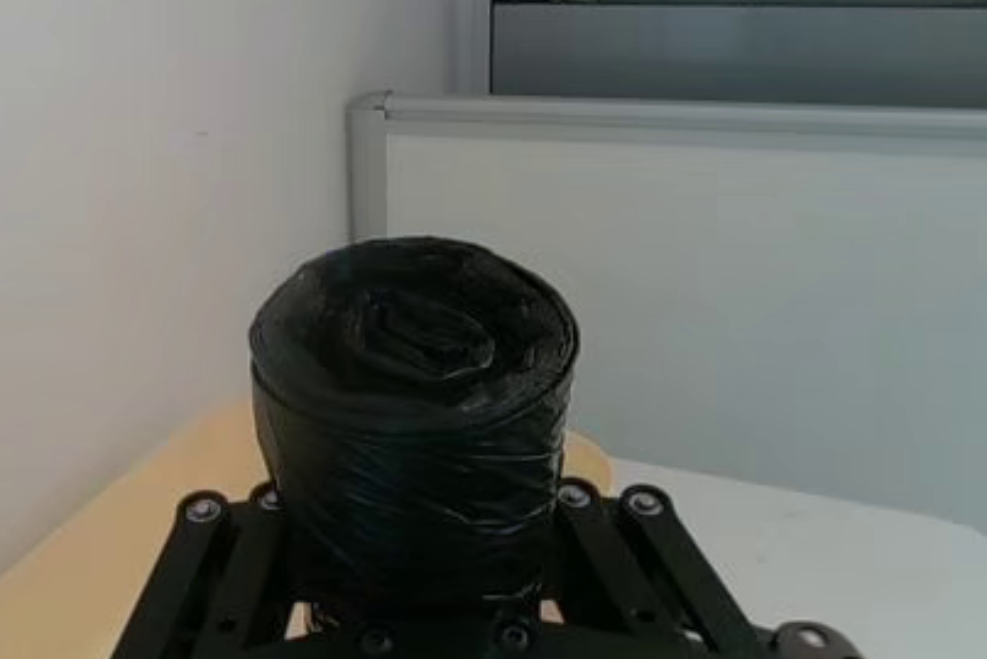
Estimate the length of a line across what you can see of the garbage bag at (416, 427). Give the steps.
Physical size ≈ 4.6 cm
Opposite edges: (258, 427), (564, 427)
Apparent size = 564 - 258 = 306 px
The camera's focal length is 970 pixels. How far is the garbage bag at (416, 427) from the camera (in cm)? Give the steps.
Distance = focal length * physical size / apparent size = 970 * 4.6 / 306 = 14.6 cm
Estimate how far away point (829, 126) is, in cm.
71.0
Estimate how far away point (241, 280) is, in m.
0.727
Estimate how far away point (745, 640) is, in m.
0.144
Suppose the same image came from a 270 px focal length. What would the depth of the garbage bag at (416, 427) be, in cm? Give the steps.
Distance = focal length * physical size / apparent size = 270 * 4.6 / 306 = 4.1 cm
